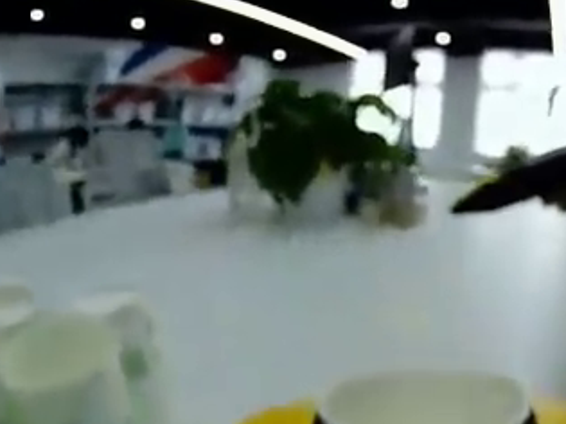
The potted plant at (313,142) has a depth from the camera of 0.718 metres.
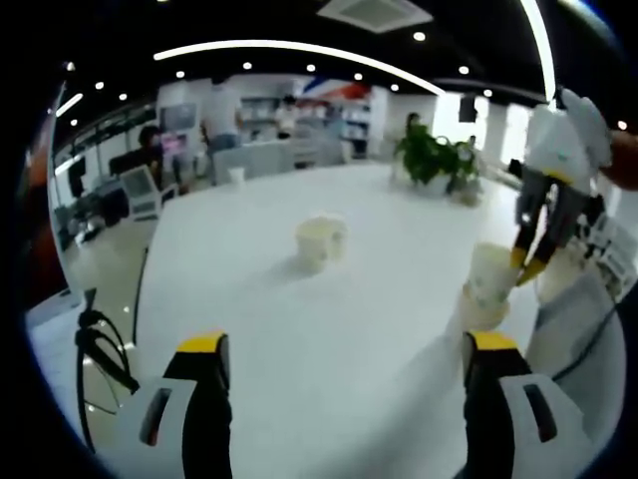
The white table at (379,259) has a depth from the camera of 0.441 metres.
